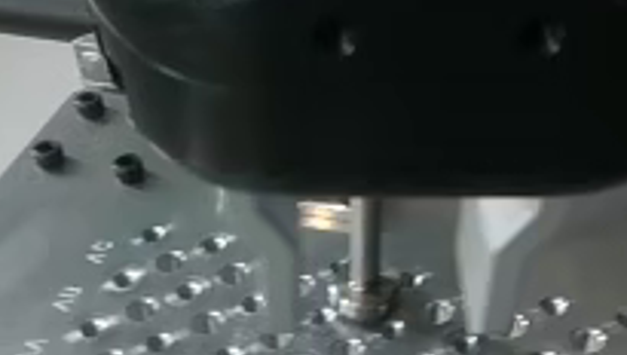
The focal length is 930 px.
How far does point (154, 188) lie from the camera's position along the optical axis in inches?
11.86

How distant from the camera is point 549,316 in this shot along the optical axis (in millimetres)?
250

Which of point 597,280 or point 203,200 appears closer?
point 597,280

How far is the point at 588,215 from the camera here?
0.922 feet

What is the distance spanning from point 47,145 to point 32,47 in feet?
4.677

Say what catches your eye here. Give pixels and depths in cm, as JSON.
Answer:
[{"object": "thin post", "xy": [362, 240], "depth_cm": 24.0}]

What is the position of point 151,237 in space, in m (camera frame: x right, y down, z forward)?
(-0.050, 0.018, 0.285)

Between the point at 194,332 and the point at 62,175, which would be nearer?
the point at 194,332

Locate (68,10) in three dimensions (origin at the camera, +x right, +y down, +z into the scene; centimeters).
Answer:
(-11.9, -8.0, 46.2)

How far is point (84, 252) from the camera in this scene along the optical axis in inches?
10.98

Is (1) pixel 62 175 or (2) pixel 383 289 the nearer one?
(2) pixel 383 289

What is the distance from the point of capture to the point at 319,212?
0.286 meters

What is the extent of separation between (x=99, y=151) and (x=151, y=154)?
18 millimetres

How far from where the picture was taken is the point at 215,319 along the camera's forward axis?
25.6 centimetres

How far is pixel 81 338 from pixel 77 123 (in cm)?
10.3

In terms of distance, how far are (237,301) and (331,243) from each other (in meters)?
0.035

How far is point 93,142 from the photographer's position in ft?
1.056

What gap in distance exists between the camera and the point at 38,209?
0.296m
